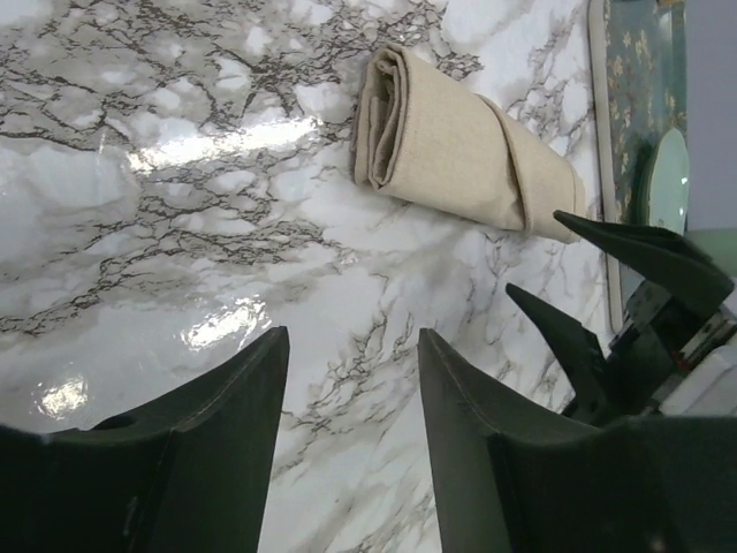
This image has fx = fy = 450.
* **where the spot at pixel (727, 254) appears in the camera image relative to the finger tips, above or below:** above
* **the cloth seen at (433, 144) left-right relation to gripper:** right
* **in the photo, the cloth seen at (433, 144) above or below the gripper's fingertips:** above
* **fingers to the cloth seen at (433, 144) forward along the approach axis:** 0.155 metres
